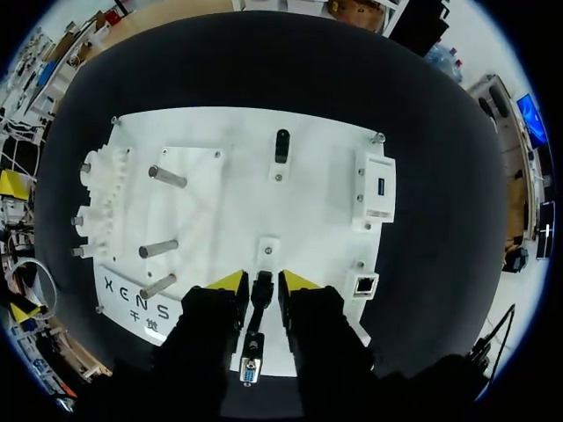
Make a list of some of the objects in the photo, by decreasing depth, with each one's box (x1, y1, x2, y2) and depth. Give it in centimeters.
white plastic board: [94, 107, 383, 376], 13.9 cm
metal peg: [148, 165, 187, 188], 9.6 cm
metal peg: [139, 240, 179, 258], 9.3 cm
metal peg: [139, 274, 177, 300], 9.1 cm

